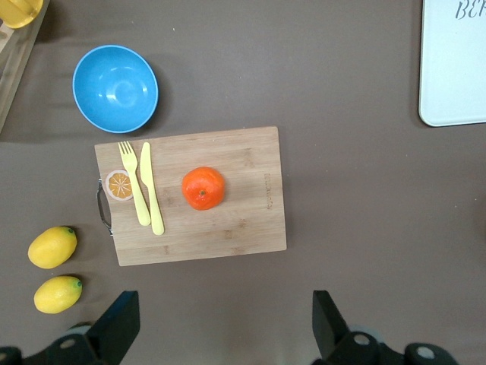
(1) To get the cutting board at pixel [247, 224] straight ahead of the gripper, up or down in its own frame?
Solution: down
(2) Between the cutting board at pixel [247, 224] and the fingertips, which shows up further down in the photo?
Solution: The fingertips.
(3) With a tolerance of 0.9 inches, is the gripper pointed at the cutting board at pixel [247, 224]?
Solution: Nope.
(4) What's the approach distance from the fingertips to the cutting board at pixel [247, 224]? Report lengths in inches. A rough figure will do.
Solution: 16
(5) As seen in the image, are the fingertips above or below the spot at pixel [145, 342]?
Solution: Above.
